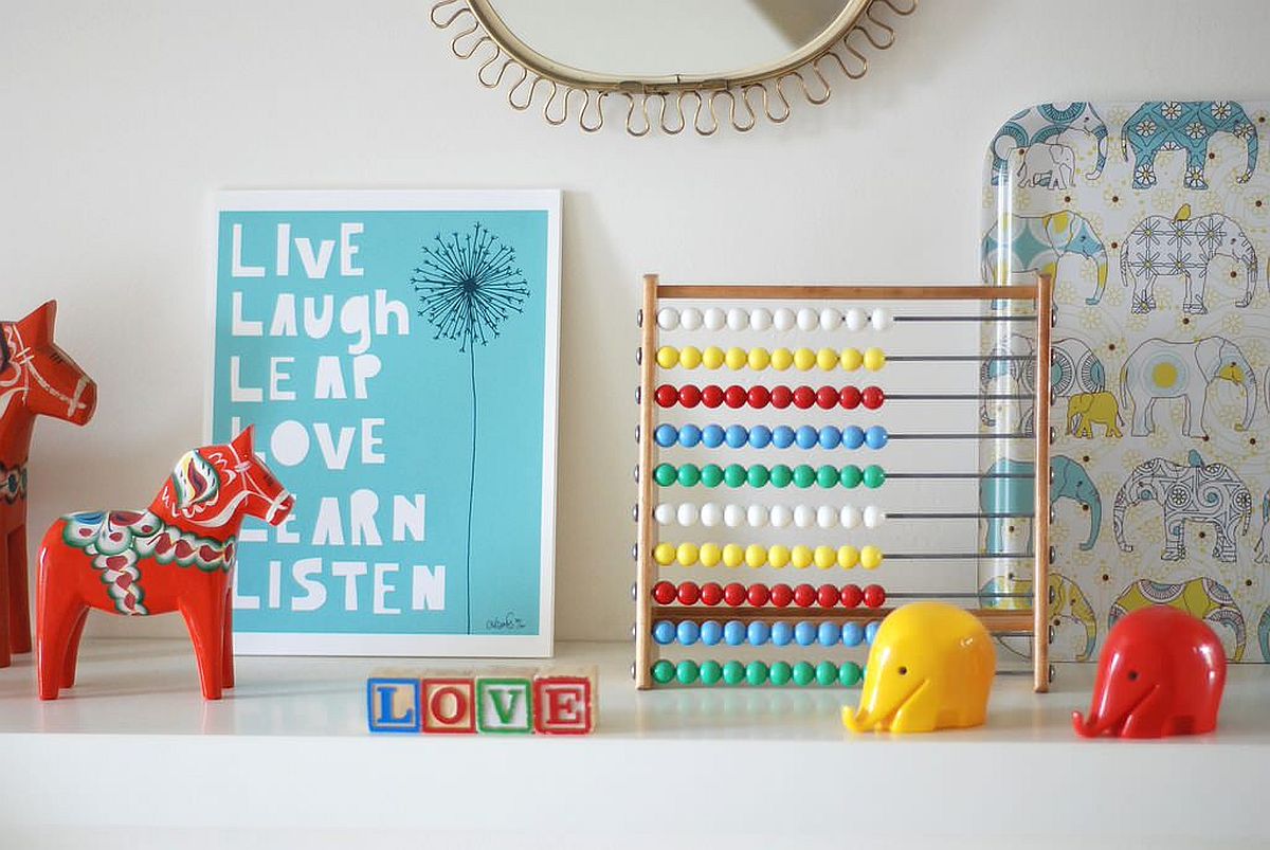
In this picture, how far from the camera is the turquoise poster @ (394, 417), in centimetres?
about 132.4 centimetres
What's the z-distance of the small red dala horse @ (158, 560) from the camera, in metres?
about 1.160 metres
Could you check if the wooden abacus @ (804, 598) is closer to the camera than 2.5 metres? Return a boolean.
true
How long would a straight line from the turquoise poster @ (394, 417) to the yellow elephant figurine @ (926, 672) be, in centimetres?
about 43.1 centimetres
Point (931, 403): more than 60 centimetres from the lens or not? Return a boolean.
true
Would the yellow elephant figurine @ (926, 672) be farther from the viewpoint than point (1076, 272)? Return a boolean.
false
